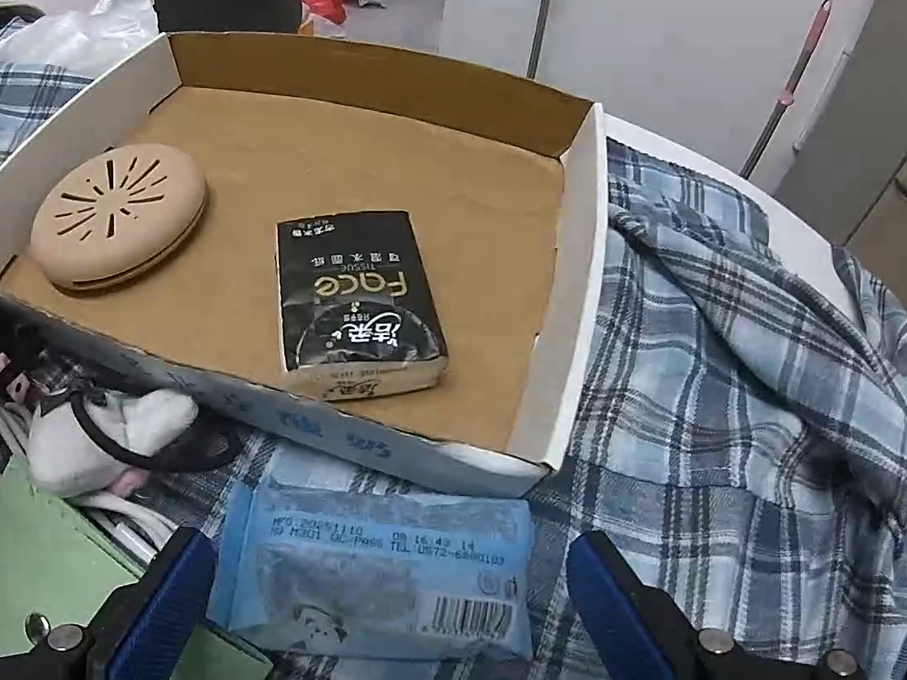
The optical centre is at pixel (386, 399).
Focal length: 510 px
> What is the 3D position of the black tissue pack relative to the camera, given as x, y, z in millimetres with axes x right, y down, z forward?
(-8, -27, 150)
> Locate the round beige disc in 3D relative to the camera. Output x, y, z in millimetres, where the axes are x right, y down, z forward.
(-107, -70, 174)
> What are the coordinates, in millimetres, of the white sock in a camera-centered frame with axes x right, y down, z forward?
(-81, 13, 110)
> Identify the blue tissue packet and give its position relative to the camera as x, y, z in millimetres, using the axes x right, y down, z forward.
(-1, 43, 108)
